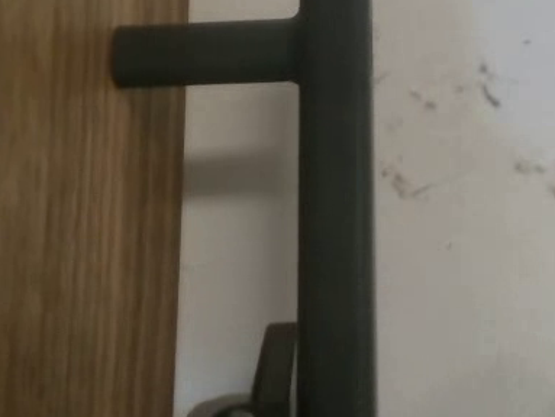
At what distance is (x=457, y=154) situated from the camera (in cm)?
23.7

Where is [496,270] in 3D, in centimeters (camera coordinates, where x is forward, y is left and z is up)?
(22.9, -5.8, -1.6)

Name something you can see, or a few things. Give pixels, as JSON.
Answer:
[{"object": "dark drawer handle", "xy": [336, 178]}]

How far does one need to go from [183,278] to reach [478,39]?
0.348 ft

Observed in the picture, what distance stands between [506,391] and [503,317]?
19mm

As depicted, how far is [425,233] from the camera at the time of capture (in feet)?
0.769

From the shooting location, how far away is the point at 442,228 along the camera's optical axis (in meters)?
0.234

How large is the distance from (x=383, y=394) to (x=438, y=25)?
0.104 meters

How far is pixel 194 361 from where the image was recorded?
23.8 cm

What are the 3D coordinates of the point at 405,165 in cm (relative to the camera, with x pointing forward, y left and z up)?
(23.9, -3.5, 1.2)

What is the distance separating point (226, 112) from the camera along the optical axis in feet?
0.825

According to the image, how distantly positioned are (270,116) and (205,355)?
0.069m

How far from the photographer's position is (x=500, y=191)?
23.3 centimetres

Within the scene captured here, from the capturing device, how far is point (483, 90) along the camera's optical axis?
0.788 feet

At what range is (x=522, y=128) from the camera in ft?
0.774
